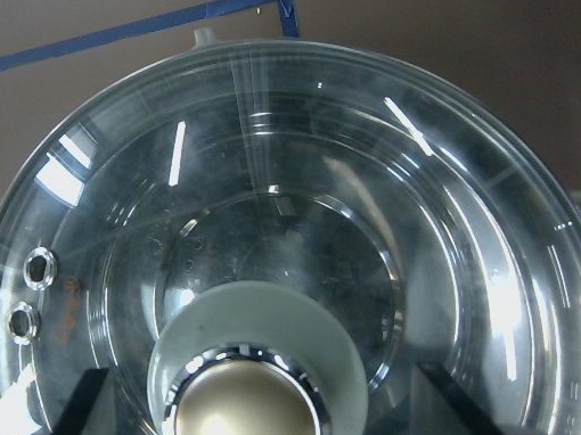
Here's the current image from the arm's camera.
[request] fingers to the beige knob how far
I need it in mm. Use a full sentence.
[reply] The distance separating the beige knob from the fingertips is 23 millimetres.
